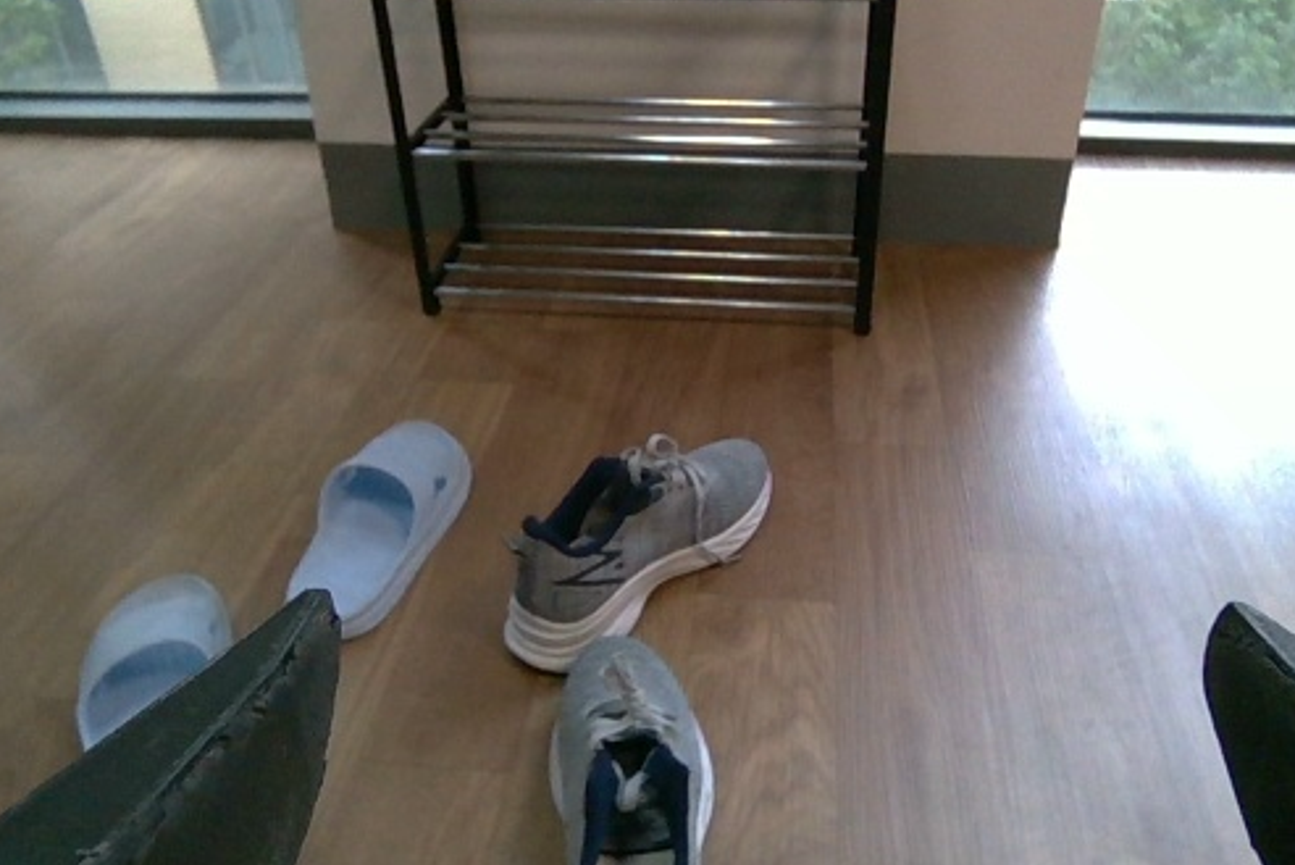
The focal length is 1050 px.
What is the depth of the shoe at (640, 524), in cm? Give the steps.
Actual size ≈ 23.8 cm
Endpoints: (507, 618), (755, 445)
Size in the image = √((755 - 507)² + (618 - 445)²) = 302 px
Distance from the camera = focal length × actual size / size in the image = 1050 × 23.8 / 302 = 82.7 cm
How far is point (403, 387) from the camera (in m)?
1.080
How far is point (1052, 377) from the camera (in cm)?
108.5
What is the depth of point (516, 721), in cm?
72.1
